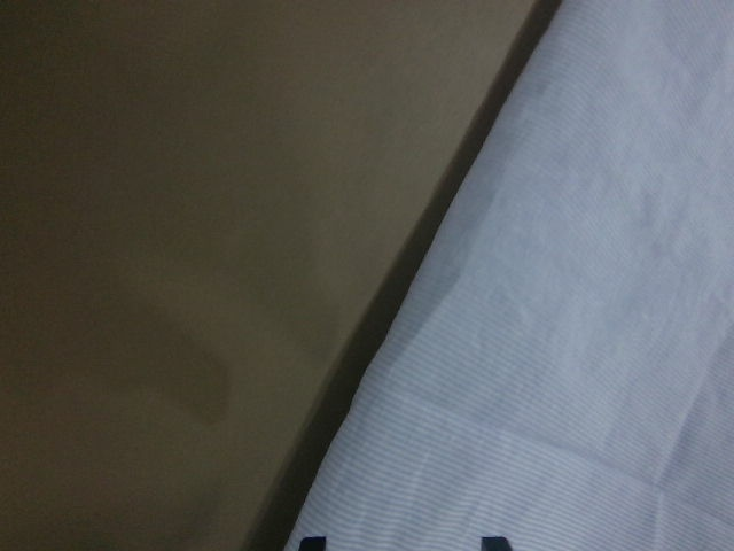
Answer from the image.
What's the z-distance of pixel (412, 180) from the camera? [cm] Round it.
20 cm
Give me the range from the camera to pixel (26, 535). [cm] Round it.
16 cm
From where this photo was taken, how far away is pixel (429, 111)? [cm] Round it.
20 cm
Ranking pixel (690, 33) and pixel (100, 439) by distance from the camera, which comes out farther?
Pixel (690, 33)
